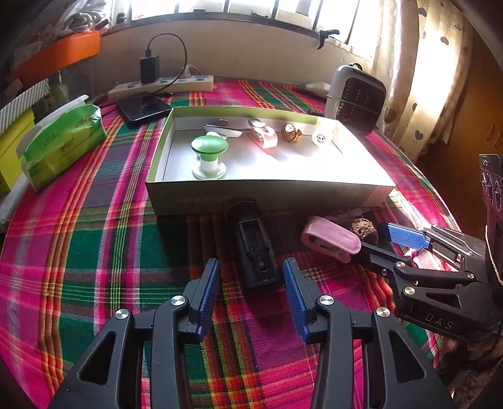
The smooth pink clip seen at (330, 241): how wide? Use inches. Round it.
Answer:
approximately 1 in
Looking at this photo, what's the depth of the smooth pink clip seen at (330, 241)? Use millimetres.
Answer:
approximately 132 mm
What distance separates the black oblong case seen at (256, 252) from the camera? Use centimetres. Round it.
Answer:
approximately 12 cm
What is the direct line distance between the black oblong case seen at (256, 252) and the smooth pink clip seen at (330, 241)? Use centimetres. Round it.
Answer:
approximately 6 cm
